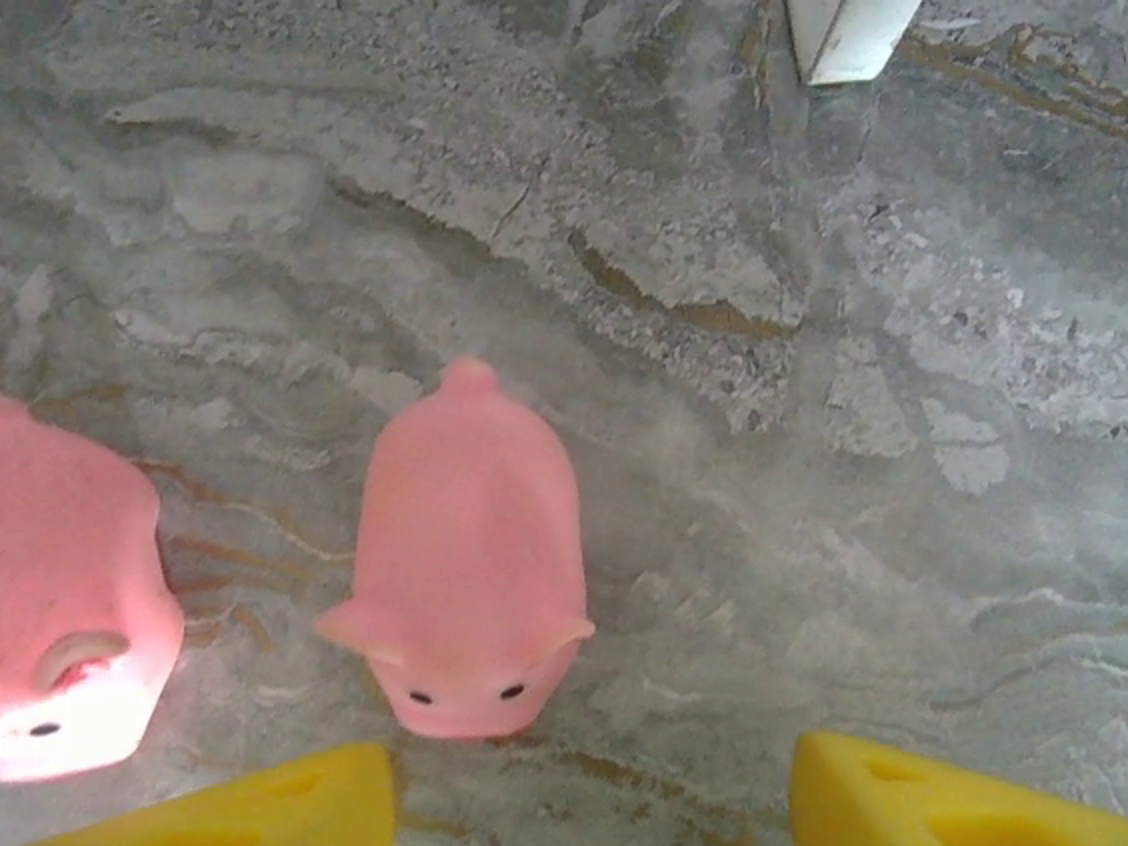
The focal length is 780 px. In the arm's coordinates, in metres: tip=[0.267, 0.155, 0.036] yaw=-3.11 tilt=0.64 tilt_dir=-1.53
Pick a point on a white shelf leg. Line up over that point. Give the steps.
White shelf leg: pixel (853, 31)
Going straight down, the gripper lands at: (594, 749)
Offset right in the image ≈ 0.041 m
Offset up in the image ≈ 0.106 m
Image right, in the arm's axes = (cos(yaw), sin(yaw)) = (cos(-3.11), sin(-3.11)) = (-1.000, -0.032)
Image up, in the arm's axes = (-sin(yaw), cos(yaw)) = (0.032, -1.000)
Move = offset right × image right + offset up × image up = 0.041 × (-1.000, -0.032) + 0.106 × (0.032, -1.000) = (-0.038, -0.107) m
Target = tip + move = (0.267, 0.155) + (-0.038, -0.107) = (0.229, 0.048) m
Distance to move = √((-0.038)² + (-0.107)²) = 0.114 m
Lined up before the move (within 0.02 m)? 0.114 ≥ 0.02, so no
